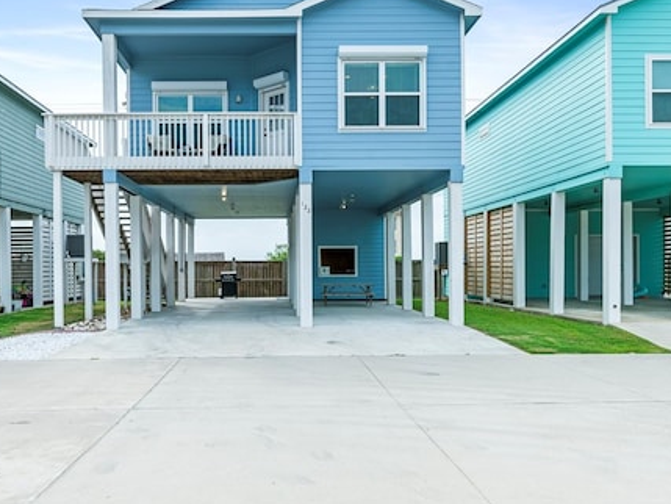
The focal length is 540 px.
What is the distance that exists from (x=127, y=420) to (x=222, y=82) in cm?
1137

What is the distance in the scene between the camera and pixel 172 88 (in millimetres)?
14260

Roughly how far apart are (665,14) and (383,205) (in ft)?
28.5

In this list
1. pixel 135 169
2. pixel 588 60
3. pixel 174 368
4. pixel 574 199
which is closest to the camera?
pixel 174 368

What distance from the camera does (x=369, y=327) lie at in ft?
38.4

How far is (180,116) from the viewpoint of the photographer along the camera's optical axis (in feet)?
37.4

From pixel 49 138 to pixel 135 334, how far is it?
4.54 m

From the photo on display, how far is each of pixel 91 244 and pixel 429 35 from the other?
8855mm

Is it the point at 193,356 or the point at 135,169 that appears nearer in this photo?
the point at 193,356

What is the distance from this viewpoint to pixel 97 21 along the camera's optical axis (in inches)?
454

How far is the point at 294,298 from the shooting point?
15.8 metres

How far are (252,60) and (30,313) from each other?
9.81 metres

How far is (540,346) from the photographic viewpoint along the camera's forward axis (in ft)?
32.0

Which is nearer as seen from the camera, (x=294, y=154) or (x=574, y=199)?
(x=294, y=154)

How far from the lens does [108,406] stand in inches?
213

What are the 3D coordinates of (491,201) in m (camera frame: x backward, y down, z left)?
(-19.72, -1.76, -5.38)

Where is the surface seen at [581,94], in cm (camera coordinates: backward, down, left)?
(-1382, -374, -579)

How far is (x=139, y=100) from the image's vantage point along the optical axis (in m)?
14.4

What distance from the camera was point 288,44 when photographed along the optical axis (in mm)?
13819

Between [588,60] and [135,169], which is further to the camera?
[588,60]

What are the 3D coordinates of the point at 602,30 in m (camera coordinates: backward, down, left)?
(-12.77, -4.84, -5.79)

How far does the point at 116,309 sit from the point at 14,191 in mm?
7960

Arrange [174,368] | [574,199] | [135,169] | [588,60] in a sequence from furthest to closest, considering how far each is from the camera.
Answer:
1. [574,199]
2. [588,60]
3. [135,169]
4. [174,368]
